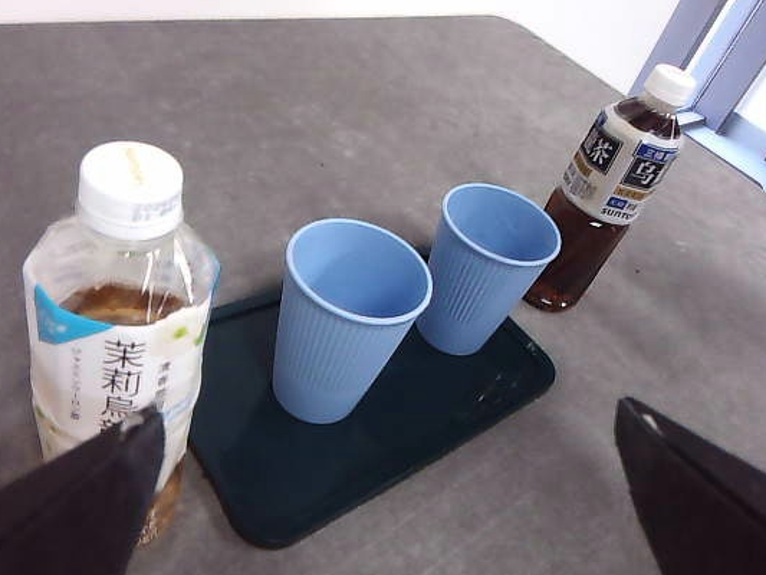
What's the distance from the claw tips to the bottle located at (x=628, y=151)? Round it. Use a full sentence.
Distance from the claw tips to the bottle located at (x=628, y=151) is estimated at 38 centimetres.
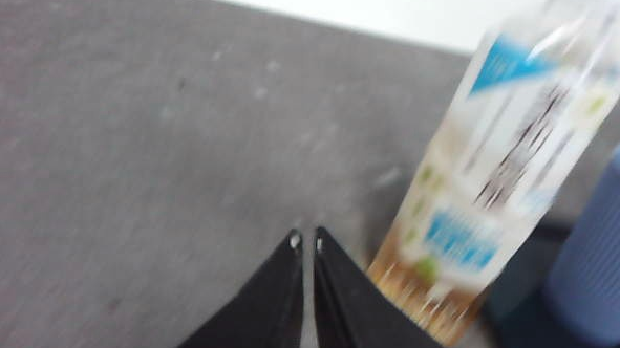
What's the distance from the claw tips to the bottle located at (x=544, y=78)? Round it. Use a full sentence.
Distance from the claw tips to the bottle located at (x=544, y=78) is estimated at 13 centimetres.
